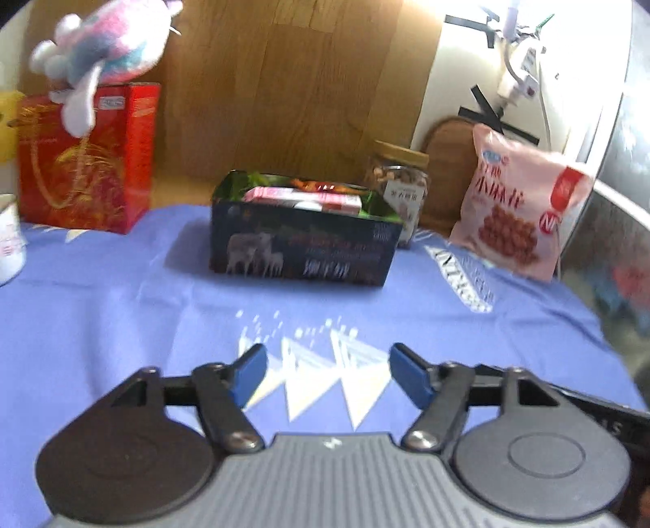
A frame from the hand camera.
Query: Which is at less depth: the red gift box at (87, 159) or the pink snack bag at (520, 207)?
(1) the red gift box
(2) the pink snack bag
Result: 1
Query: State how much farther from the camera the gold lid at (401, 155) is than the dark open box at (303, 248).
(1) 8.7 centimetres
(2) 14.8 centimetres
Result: 1
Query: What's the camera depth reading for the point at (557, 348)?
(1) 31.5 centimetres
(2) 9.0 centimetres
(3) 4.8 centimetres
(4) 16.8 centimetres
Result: 1
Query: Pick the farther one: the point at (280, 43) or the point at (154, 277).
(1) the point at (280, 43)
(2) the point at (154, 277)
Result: 1
